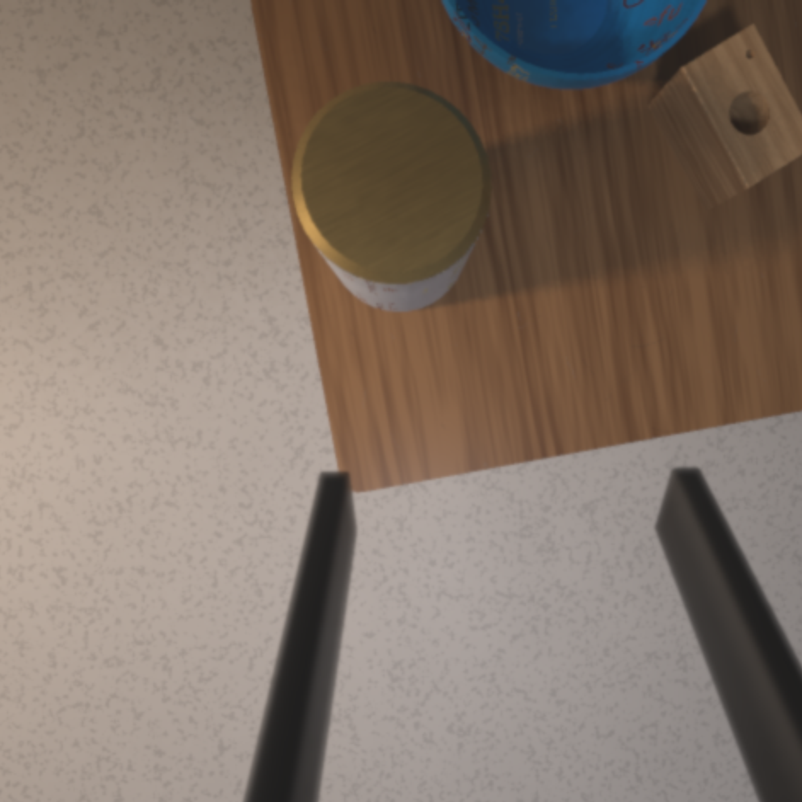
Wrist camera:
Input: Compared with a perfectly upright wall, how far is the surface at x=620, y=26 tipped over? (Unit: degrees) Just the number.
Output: 50
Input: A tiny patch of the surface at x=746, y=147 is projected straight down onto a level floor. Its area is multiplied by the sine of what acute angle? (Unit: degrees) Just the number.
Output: 90
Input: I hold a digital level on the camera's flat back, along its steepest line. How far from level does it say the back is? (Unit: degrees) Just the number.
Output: 3
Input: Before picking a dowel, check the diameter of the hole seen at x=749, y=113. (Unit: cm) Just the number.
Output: 2.1
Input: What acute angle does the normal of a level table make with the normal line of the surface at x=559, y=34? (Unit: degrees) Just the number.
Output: 0
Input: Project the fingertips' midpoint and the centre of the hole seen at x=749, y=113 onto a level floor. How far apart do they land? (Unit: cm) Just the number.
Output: 21.2
